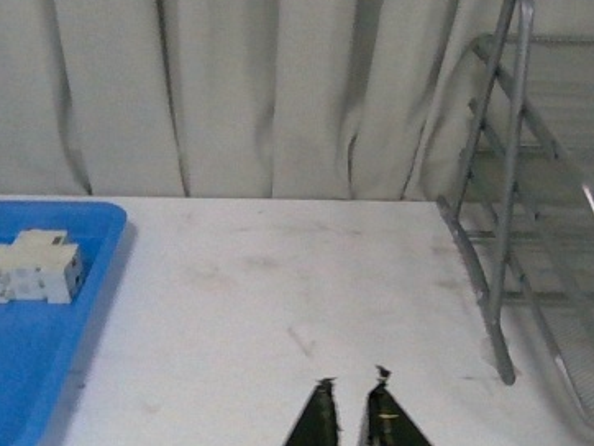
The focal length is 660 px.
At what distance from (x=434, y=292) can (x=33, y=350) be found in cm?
34.7

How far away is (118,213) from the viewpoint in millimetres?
643

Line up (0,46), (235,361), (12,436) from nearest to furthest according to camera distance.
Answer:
(12,436)
(235,361)
(0,46)

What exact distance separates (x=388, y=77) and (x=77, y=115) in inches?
12.10

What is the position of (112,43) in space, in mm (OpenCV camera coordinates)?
(-171, -166, 608)

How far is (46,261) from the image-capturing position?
555 mm

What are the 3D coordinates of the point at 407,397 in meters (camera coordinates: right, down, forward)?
(0.083, 0.131, 0.487)

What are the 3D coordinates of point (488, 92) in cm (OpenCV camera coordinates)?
(16.5, -11.2, 57.3)

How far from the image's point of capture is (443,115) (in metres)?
0.651

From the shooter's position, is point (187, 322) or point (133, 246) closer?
point (187, 322)

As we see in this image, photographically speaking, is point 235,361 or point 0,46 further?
point 0,46

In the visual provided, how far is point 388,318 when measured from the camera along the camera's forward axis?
1.847ft

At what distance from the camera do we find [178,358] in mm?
514

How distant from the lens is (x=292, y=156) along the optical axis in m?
0.681

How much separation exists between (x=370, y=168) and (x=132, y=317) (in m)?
0.293

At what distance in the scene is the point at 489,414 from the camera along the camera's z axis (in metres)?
0.476

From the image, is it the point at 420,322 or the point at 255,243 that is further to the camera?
the point at 255,243

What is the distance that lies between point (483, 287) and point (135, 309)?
303 millimetres

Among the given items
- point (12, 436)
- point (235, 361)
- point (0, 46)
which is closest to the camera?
point (12, 436)

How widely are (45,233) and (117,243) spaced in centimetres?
6.5

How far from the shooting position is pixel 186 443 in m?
0.445

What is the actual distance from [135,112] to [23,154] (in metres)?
0.139

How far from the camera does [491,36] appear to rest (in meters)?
0.603
